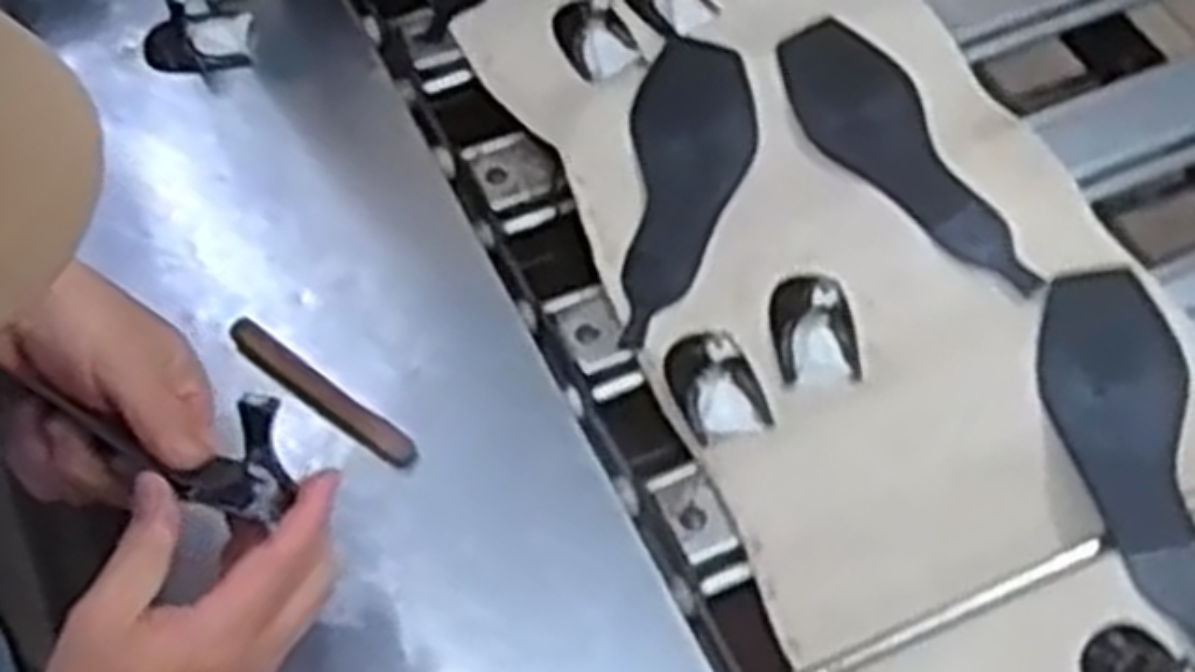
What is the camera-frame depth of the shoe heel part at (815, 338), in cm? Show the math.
Edges: (815, 276), (815, 386)
True size across the line of sight ≈ 6.3 cm
Size in the image = 386 − 276 = 110 px
Focal length ≈ 1490 px
Distance from the camera = focal length × true size ÷ size in the image = 1490 × 6.3 ÷ 110 = 85.3 cm
